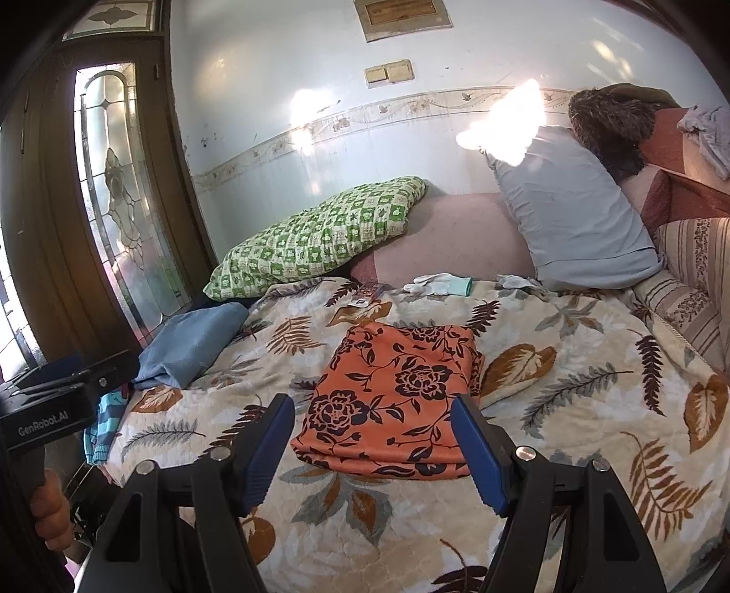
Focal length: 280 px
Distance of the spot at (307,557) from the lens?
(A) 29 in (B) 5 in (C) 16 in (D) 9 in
(D) 9 in

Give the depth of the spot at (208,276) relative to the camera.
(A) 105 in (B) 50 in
(B) 50 in

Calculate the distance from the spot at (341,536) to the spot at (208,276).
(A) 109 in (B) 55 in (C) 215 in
(B) 55 in

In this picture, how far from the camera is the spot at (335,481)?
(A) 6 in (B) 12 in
(B) 12 in

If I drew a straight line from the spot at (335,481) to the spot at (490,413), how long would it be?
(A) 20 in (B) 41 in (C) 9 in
(C) 9 in

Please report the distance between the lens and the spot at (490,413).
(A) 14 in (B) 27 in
(A) 14 in

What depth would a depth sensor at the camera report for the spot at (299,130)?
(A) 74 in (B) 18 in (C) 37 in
(C) 37 in

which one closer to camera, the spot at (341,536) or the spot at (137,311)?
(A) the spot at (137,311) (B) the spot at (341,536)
(B) the spot at (341,536)

